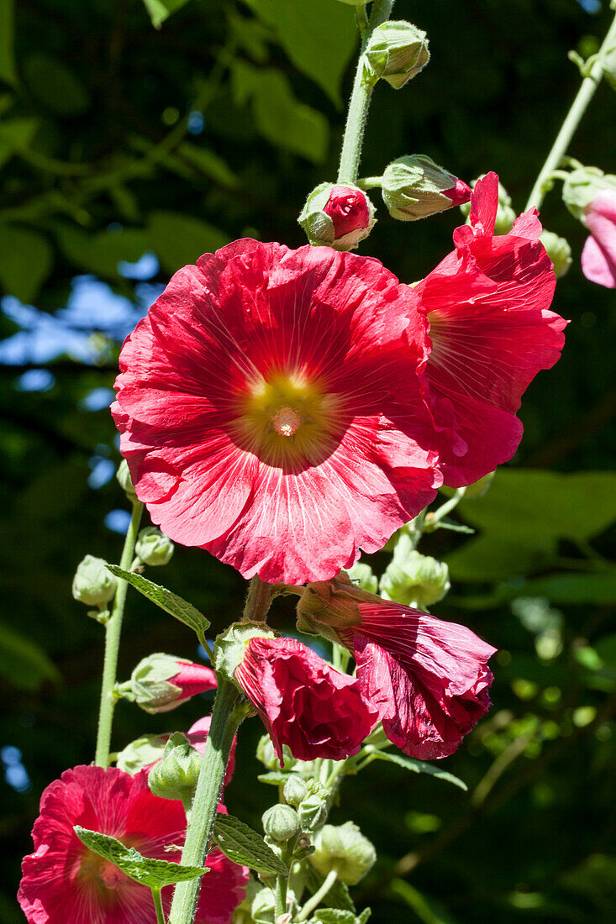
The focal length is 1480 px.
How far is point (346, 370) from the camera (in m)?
0.44
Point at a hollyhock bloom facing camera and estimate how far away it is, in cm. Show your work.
Location: (279, 409)
Opposite edges: (244, 240), (313, 579)
Size in the image = √((313 − 244)² + (579 − 240)²) = 346 px
Real size ≈ 10.0 cm
Distance from the camera = focal length × real size ÷ size in the image = 1480 × 10.0 ÷ 346 = 42.8 cm
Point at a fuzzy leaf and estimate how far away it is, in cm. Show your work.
Location: (137, 861)
Opposite edges: (73, 829), (195, 878)
Size in the image = √((195 − 73)² + (878 − 829)²) = 131 px
Real size ≈ 3.5 cm
Distance from the camera = focal length × real size ÷ size in the image = 1480 × 3.5 ÷ 131 = 39.5 cm
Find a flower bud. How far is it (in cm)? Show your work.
Location: (166, 682)
Opposite edges: (120, 690), (214, 674)
Size in the image = √((214 − 120)² + (690 − 674)²) = 95 px
Real size ≈ 3.3 cm
Distance from the camera = focal length × real size ÷ size in the image = 1480 × 3.3 ÷ 95 = 51.4 cm
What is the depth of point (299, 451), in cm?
45.3
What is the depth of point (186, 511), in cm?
42.2
